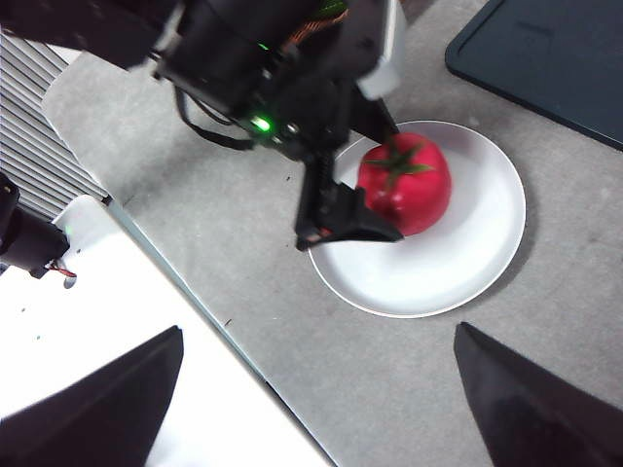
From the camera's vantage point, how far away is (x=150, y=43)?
249 mm

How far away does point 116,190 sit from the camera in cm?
55.4

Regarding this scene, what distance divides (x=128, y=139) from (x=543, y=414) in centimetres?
60.7

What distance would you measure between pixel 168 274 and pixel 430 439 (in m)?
0.31

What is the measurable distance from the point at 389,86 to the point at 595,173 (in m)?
0.20

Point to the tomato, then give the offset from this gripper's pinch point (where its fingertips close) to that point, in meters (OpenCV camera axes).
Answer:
(405, 186), offset (0.065, -0.065, 0.213)

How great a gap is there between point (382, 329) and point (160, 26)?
268 millimetres

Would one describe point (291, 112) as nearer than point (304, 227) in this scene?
Yes

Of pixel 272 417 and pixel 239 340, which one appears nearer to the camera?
pixel 272 417

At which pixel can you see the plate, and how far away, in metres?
[458, 264], 0.359 metres

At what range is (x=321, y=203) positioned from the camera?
28.7 centimetres

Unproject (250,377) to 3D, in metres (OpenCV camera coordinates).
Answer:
(-0.061, 0.128, 0.390)

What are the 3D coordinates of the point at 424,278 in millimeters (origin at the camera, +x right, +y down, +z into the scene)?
(88, 39, 365)

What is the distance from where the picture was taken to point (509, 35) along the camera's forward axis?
429mm

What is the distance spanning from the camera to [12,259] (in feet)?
1.60

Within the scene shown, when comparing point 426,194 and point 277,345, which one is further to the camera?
point 277,345

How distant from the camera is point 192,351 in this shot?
42.1cm

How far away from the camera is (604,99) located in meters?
0.37

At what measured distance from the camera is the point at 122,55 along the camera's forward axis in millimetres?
252
